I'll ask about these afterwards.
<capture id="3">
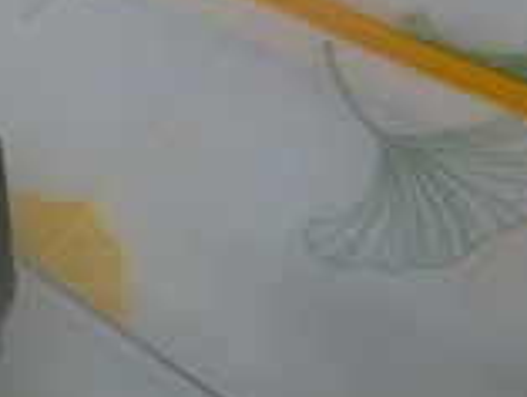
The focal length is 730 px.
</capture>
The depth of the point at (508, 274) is 14.3 centimetres.
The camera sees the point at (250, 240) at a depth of 15.5 centimetres.
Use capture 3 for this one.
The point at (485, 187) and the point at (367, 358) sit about 4.4 centimetres from each other.
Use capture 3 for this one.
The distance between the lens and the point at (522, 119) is 15.9 centimetres.
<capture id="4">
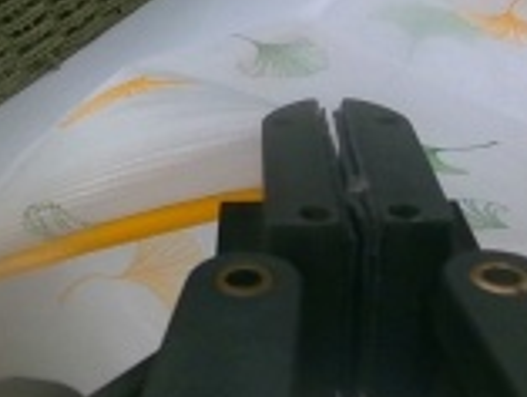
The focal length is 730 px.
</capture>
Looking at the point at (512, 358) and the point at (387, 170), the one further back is the point at (387, 170).
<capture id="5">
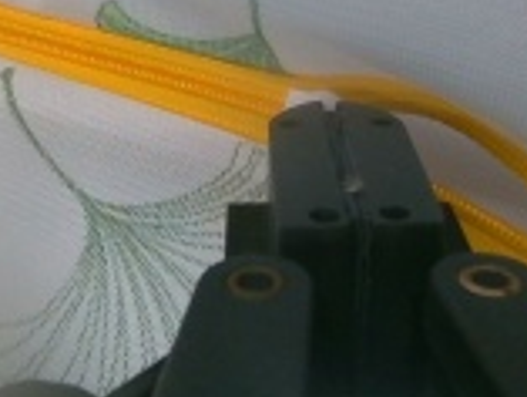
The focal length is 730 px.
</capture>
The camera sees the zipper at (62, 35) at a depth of 15.3 centimetres.
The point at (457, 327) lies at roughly 6.7 centimetres from the camera.
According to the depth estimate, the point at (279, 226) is 8.2 centimetres from the camera.
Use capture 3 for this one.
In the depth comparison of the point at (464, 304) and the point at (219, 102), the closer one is the point at (464, 304).
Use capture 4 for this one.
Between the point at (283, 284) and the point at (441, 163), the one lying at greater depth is the point at (441, 163).
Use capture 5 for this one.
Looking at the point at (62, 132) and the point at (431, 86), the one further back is the point at (62, 132).
